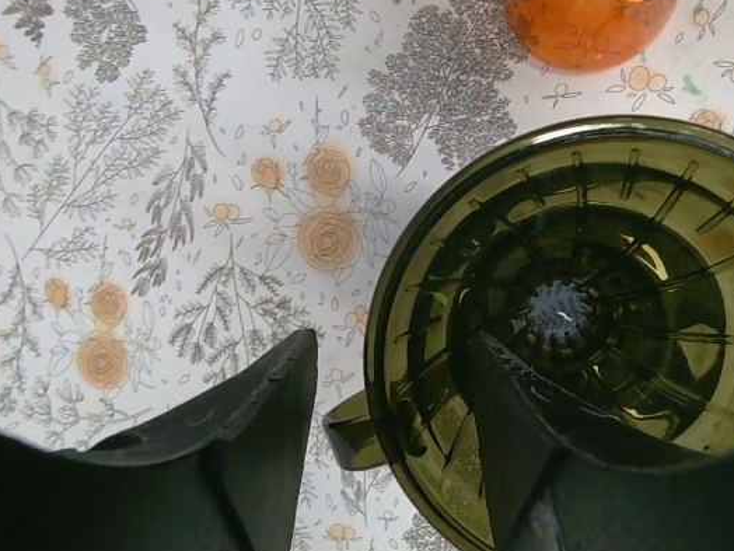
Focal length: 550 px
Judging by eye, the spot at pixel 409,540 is 35.0 centimeters from the camera.
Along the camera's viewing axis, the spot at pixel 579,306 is 16.4 centimeters out.
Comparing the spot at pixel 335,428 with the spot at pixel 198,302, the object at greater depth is the spot at pixel 198,302.
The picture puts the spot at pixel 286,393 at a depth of 11.1 centimeters.
